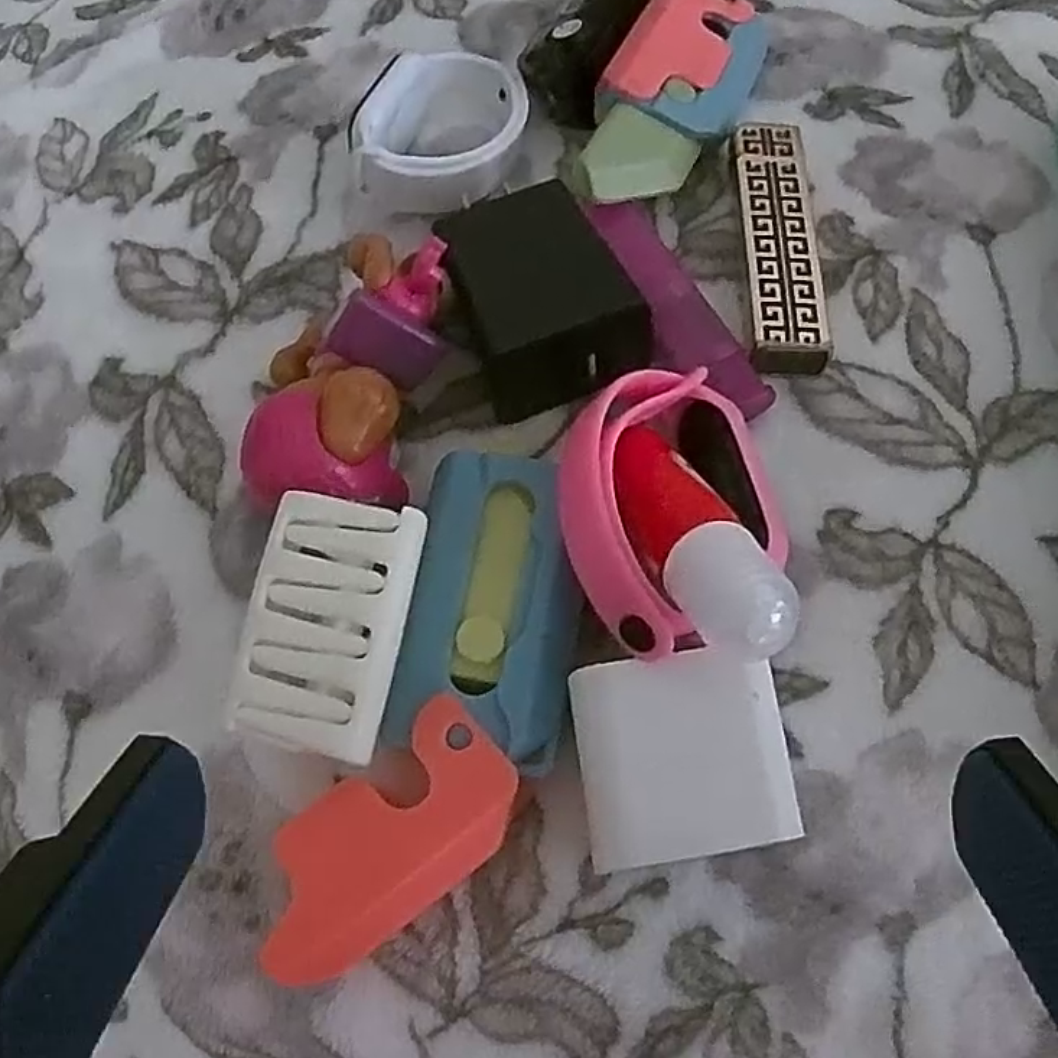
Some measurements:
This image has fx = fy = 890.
Question: To get the red tube at 673,497 over to the white slotted block at 322,622, would it have to go right or left in the image?
Answer: Left.

Question: To get to the black cube at 550,316, must the white slotted block at 322,622 move right or left in the picture?
Answer: Right.

Question: If the black cube at 550,316 were picked up and set down at the patterned bar at 784,247, which way would it have moved across the image: left or right?
Answer: Right.

Question: In the image, should the white box at 683,759 move up or down to reach the red tube at 673,497?
Answer: Up.

Question: Up or down: where is the white box at 683,759 in the image relative to the patterned bar at 784,247?
Answer: Down.

Question: Determine whether the white slotted block at 322,622 is down or up from the black cube at 550,316 in the image.
Answer: Down.

Question: For a robot that picked up the white box at 683,759, which way would it carry it to reach the white slotted block at 322,622, left or right in the frame?
Answer: Left.

